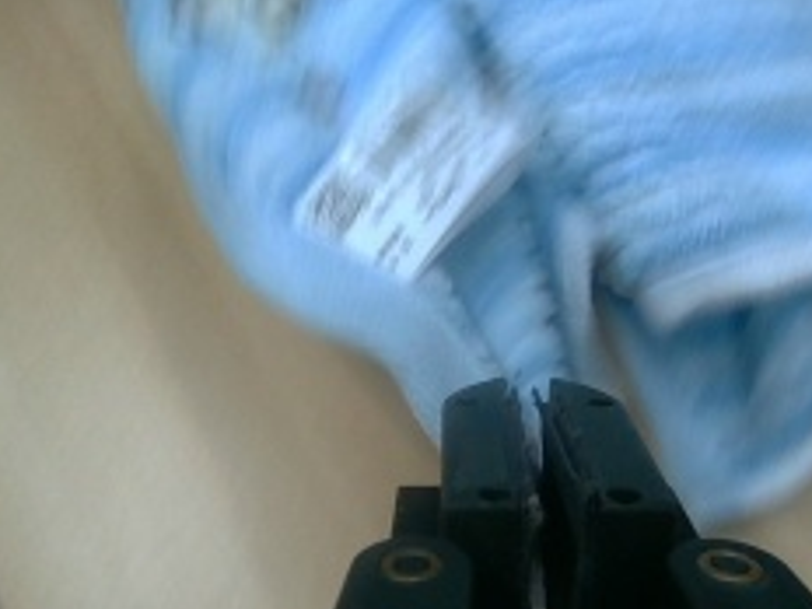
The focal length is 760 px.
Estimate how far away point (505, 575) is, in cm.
7.8
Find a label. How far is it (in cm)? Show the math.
Position in the image: (421, 162)
Opposite edges: (345, 243), (491, 102)
Size in pixels = √((491 − 345)² + (243 − 102)²) = 203 px
Actual size ≈ 3.6 cm
Distance = focal length × actual size / size in pixels = 760 × 3.6 / 203 = 13.5 cm
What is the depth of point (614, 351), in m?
0.178
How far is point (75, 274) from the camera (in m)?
0.200
